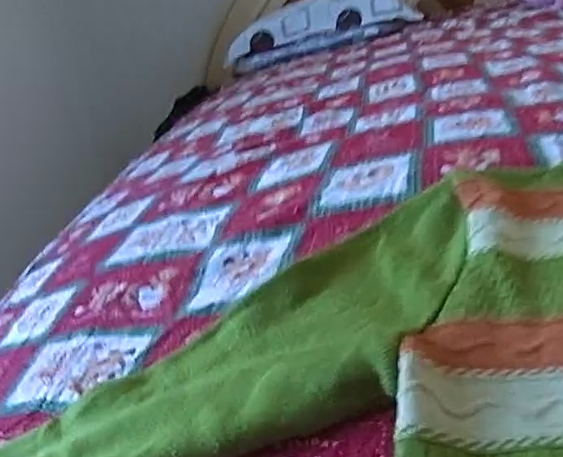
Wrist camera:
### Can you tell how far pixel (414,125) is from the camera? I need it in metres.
0.513 m.

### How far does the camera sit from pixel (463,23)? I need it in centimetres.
113.3 cm.

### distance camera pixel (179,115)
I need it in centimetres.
174.5 cm.

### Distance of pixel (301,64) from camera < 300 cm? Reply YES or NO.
YES.

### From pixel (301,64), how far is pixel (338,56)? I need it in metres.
0.114 m.

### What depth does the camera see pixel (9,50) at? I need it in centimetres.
148.3 cm.

